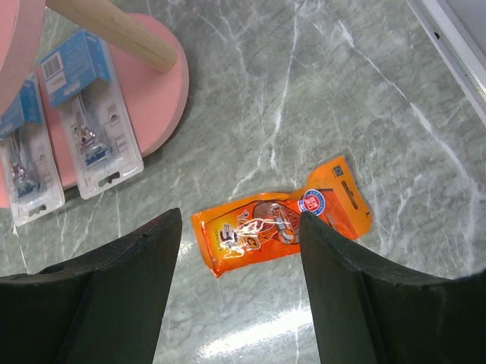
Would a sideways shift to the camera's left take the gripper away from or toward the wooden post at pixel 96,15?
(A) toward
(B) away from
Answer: A
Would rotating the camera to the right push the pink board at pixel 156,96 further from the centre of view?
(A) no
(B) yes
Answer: B
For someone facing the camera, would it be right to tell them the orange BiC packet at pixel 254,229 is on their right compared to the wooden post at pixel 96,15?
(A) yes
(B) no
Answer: B
